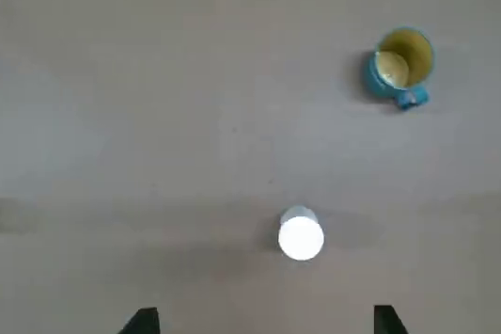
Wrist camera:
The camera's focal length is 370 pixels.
### what is distance of the white lid to the camera
Use mm. Just the number.
479

### Can I get the width of the white lid in mm? Just the number.
59

